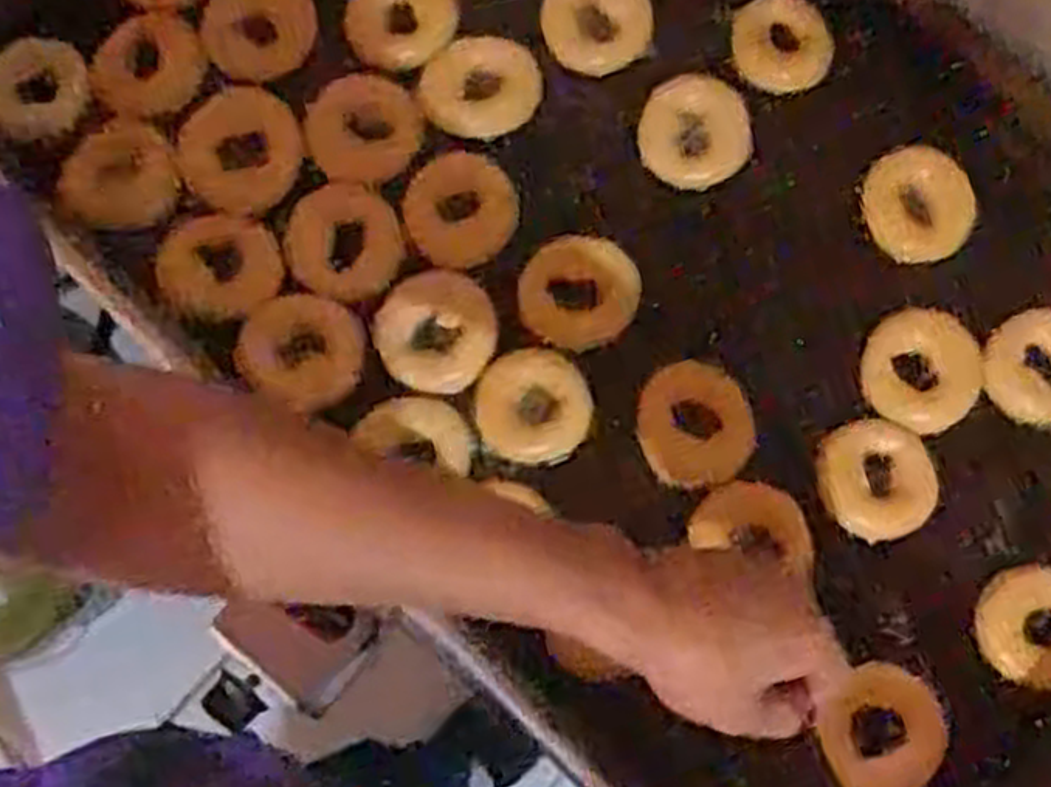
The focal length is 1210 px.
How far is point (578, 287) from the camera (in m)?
0.798
